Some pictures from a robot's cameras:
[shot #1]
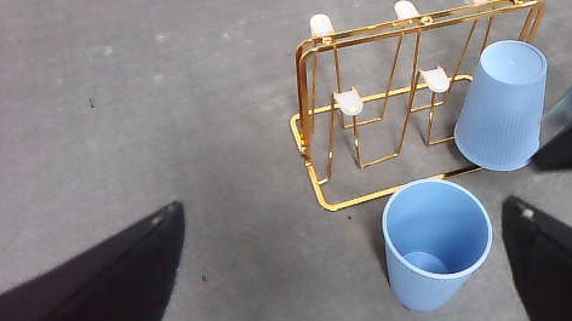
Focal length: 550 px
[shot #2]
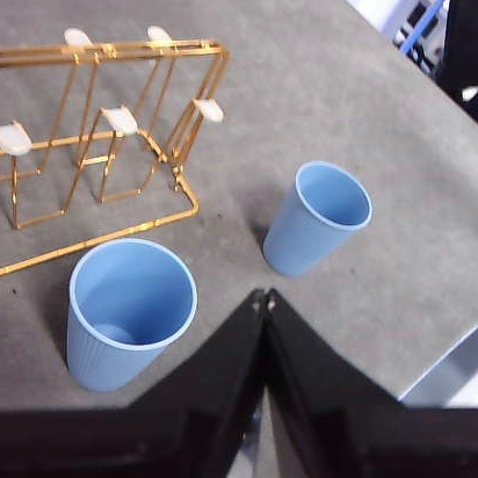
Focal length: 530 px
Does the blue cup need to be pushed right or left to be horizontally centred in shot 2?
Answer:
right
